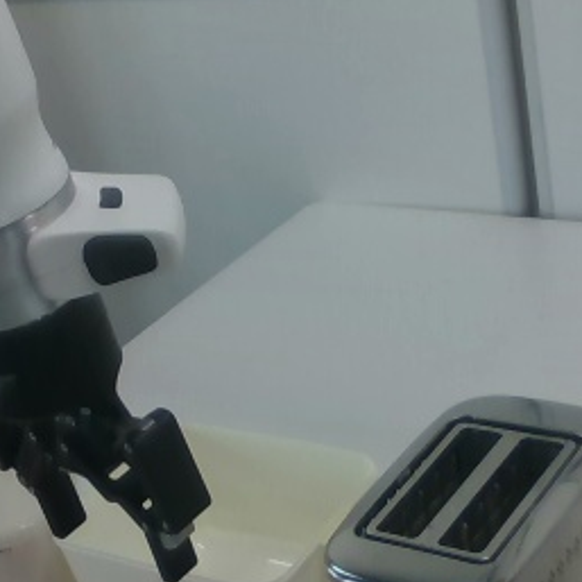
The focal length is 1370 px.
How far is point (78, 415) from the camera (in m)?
0.675
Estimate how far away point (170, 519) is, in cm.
67.4
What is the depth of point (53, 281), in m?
0.619
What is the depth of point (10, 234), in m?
0.603
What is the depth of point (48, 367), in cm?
64.7
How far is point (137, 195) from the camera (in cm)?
63.9
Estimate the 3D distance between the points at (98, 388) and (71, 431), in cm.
3.5
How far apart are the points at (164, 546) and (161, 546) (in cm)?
0.2
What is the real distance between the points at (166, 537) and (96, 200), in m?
0.175
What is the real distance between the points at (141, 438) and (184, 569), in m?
0.090
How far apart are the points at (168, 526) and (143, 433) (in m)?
0.051
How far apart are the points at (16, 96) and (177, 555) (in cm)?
24.4
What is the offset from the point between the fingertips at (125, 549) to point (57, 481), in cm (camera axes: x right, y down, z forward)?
-3.9, -3.7, 1.0
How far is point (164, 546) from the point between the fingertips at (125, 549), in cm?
5.6
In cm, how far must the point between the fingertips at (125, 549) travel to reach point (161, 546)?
5.7
